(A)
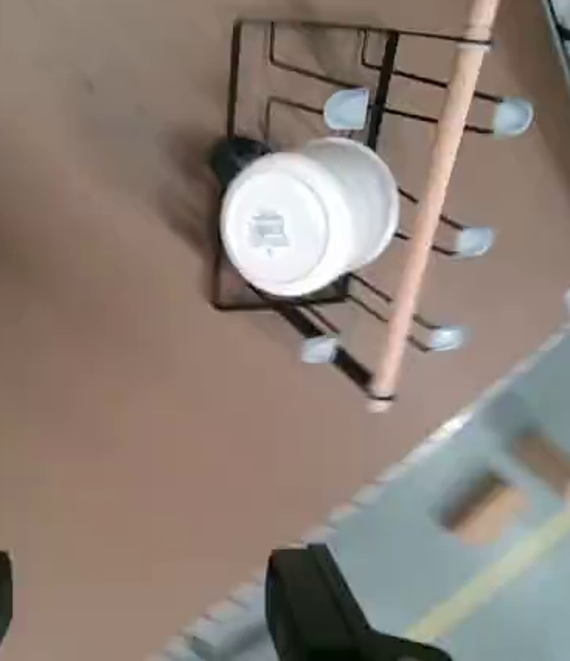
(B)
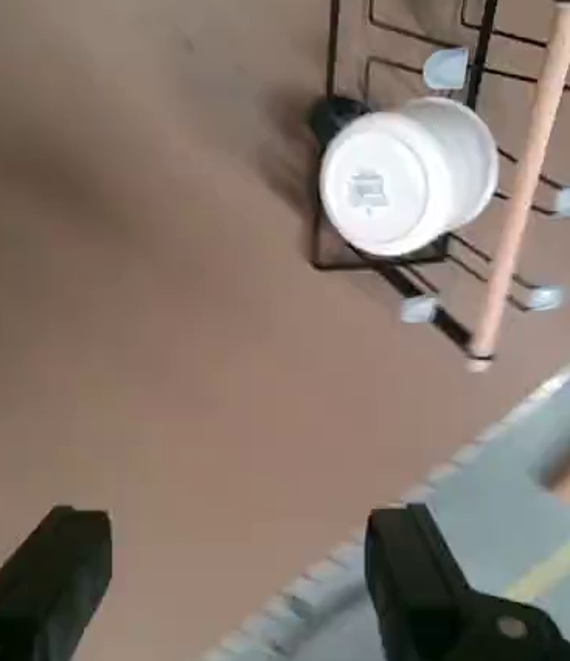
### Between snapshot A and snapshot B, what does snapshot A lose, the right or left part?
left

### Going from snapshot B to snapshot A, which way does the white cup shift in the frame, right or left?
left

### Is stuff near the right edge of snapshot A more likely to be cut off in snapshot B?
yes

